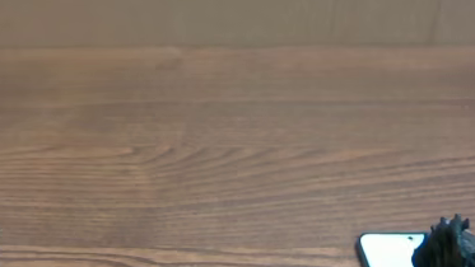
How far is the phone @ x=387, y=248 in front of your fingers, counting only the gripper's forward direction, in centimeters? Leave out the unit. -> 14.4
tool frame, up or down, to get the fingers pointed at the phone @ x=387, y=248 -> down
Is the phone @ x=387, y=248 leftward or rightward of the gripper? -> right
